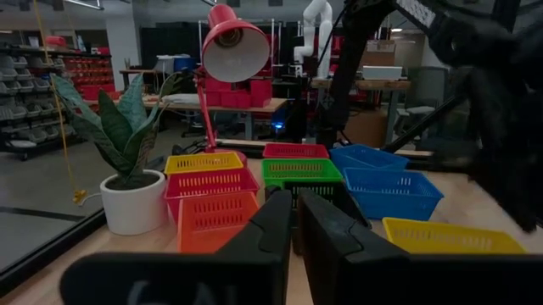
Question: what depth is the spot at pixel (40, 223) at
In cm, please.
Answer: 222.6

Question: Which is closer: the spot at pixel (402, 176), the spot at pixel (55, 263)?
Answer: spot at pixel (55, 263)

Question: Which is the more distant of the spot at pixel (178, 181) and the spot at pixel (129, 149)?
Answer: spot at pixel (178, 181)

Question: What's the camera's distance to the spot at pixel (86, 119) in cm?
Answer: 39.0

